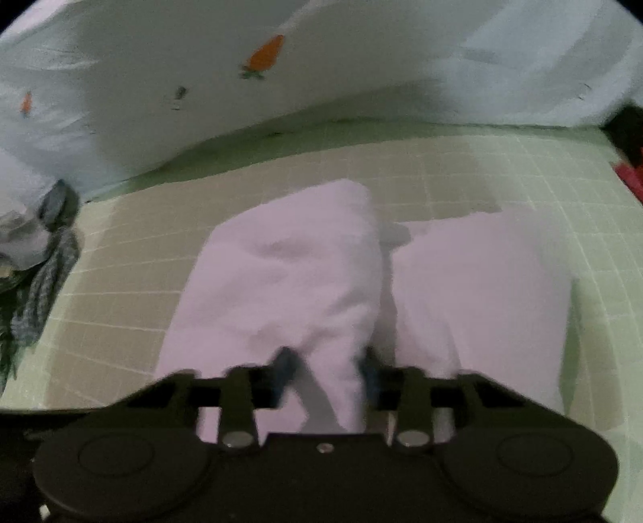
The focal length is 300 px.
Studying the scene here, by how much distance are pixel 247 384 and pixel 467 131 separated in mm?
395

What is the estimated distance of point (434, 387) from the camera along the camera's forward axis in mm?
80

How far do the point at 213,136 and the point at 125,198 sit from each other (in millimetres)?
222

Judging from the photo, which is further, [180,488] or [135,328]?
[135,328]

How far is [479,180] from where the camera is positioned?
27.2 centimetres

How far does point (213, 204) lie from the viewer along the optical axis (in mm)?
342

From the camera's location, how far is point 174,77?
0.26m

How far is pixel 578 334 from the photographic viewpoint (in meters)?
0.16

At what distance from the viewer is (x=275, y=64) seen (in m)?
0.26

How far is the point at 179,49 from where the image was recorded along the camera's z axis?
0.755 feet

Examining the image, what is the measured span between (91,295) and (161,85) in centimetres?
28.6

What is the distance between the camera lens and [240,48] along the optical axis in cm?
23.9

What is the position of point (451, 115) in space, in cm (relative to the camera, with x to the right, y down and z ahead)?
(16.2, -21.3, 32.4)

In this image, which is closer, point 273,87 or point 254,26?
point 254,26

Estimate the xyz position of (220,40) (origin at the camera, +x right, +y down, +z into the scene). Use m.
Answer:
(-0.115, -0.254, 0.228)

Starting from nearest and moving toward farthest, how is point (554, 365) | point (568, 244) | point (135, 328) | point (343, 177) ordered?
1. point (554, 365)
2. point (568, 244)
3. point (135, 328)
4. point (343, 177)

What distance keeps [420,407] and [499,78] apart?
1.247 feet

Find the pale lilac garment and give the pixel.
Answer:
(281, 281)
